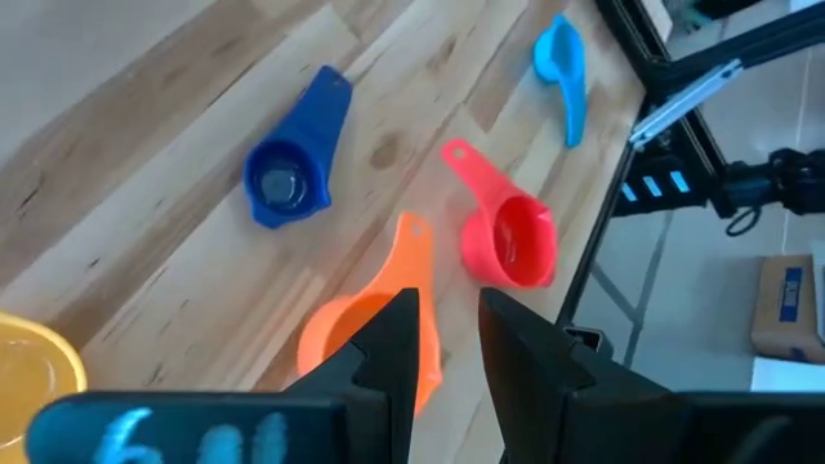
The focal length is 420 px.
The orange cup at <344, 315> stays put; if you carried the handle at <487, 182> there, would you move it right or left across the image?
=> left
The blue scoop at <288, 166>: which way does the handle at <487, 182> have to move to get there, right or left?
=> left
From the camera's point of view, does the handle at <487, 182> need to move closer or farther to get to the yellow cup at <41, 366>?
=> closer
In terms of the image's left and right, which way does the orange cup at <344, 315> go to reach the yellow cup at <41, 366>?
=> left
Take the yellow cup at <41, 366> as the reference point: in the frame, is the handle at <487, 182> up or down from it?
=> up
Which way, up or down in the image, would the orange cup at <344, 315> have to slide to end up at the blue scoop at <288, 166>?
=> up
